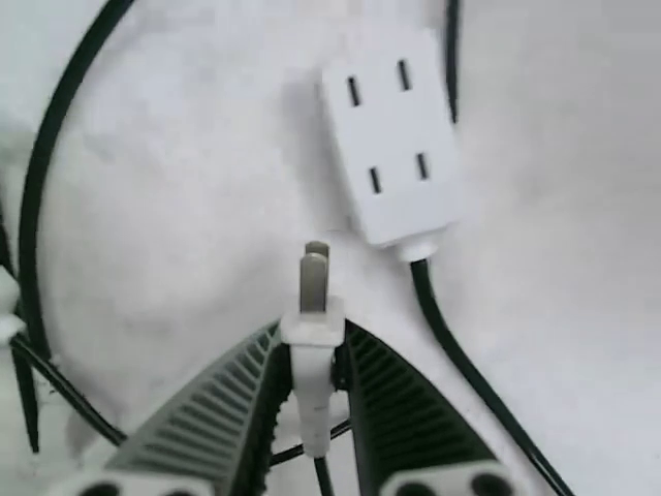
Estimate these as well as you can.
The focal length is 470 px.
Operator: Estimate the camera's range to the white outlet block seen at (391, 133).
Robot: It's about 0.124 m away.
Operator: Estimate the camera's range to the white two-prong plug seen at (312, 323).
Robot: It's about 0.118 m away.
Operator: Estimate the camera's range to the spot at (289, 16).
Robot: It's about 0.137 m away.
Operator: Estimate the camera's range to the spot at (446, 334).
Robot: It's about 0.153 m away.
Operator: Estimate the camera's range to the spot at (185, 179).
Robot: It's about 0.153 m away.
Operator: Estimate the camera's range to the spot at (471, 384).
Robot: It's about 0.159 m away.
